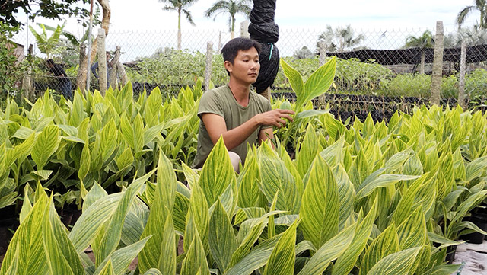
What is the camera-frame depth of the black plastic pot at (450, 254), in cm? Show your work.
Edges: (452, 245), (448, 263)
Actual size parallel to the image plane ≈ 7.6 cm
Apparent size = sqrt((452 - 448)^2 + (263 - 245)^2) = 18 px
Focal length ≈ 440 px
Depth = focal length * actual size / apparent size = 440 * 7.6 / 18 = 185.8 cm
